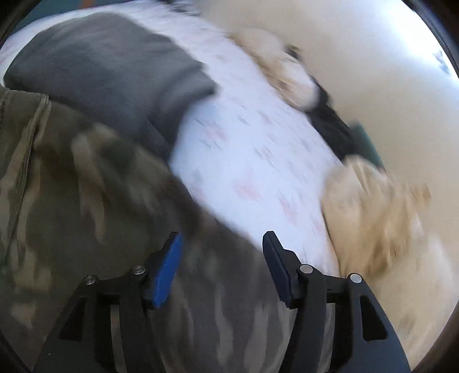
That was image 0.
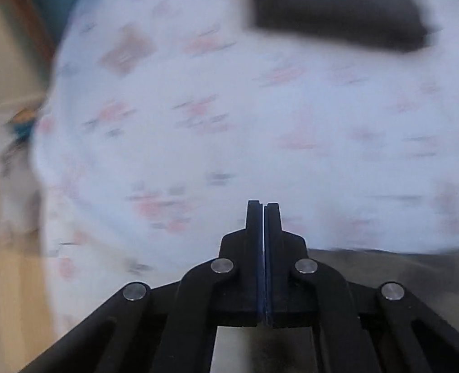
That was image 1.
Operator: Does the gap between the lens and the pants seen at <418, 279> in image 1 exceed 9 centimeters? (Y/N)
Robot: Y
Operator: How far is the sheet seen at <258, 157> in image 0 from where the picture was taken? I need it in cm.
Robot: 28.8 centimeters
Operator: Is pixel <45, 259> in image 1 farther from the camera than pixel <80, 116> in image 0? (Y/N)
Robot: Y
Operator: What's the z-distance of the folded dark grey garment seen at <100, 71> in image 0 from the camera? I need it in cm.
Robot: 10.9 centimeters
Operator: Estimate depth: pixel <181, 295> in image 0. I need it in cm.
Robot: 13.2 centimeters
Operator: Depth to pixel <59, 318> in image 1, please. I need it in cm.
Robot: 18.8 centimeters
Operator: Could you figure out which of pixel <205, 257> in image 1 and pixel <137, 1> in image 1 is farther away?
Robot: pixel <137, 1> in image 1
